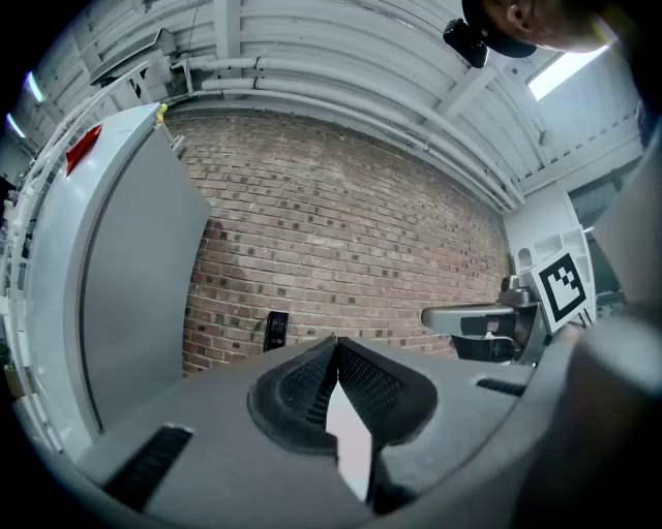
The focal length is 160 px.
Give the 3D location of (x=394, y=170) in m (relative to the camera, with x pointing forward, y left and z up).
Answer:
(1.105, -0.494, 0.733)

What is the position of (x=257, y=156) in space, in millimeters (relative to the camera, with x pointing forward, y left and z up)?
(821, 481, 669)

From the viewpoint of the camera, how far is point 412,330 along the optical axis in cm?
87.2

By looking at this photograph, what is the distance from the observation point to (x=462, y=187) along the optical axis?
4.668ft

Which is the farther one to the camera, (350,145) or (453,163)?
(453,163)

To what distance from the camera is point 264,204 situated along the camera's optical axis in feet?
2.56

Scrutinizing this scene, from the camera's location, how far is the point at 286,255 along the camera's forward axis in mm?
762

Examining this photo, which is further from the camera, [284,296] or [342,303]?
[342,303]

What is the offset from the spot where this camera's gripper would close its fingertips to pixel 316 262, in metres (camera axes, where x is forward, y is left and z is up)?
(0.686, 0.096, 0.048)

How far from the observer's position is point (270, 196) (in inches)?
31.37

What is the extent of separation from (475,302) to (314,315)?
1.43m

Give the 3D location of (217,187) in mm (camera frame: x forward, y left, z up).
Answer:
(724, 659, 426)

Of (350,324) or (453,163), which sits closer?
(350,324)

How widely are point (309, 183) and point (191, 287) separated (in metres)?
0.86

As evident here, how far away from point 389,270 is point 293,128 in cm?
122.8

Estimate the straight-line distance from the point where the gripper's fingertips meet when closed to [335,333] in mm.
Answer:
713

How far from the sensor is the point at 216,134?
77.2cm

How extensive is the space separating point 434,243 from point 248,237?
124.7cm

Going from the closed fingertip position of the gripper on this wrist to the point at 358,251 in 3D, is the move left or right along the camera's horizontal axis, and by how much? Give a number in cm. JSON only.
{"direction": "right", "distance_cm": 13.5}

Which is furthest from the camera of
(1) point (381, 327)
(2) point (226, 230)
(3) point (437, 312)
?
(1) point (381, 327)

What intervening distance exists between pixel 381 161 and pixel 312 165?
0.57 meters

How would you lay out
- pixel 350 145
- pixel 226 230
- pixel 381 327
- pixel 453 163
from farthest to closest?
pixel 453 163 → pixel 350 145 → pixel 381 327 → pixel 226 230

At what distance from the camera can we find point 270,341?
0.66 metres

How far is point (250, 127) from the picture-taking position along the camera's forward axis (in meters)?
0.85

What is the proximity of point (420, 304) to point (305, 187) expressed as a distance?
40.40 inches

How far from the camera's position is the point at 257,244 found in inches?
28.90

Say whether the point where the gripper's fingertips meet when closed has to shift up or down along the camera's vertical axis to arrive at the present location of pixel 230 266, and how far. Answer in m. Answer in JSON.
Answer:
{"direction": "up", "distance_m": 0.033}
